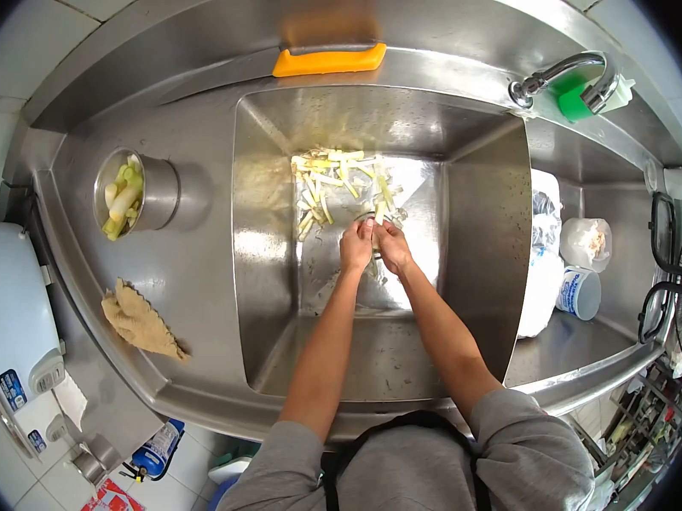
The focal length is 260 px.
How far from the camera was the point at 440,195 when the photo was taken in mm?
637

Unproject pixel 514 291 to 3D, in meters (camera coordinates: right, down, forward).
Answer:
(0.274, 0.055, 0.344)

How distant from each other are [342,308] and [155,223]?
0.304 meters

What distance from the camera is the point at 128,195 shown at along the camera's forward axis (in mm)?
220

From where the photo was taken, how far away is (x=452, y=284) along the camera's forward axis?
621 mm

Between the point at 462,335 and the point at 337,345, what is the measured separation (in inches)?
7.15

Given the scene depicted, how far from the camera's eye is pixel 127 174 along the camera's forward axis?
0.195 metres

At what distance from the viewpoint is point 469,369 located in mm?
301

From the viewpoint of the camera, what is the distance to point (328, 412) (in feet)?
0.898

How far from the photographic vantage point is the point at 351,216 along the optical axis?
0.671 metres

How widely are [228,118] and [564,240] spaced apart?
91.3 centimetres

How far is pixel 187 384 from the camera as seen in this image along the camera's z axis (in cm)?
35.4

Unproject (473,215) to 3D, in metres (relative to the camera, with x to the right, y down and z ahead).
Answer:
(0.283, -0.085, 0.502)

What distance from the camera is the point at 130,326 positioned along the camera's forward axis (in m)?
0.316

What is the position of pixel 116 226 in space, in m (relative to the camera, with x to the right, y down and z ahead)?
(-0.258, -0.036, 0.219)
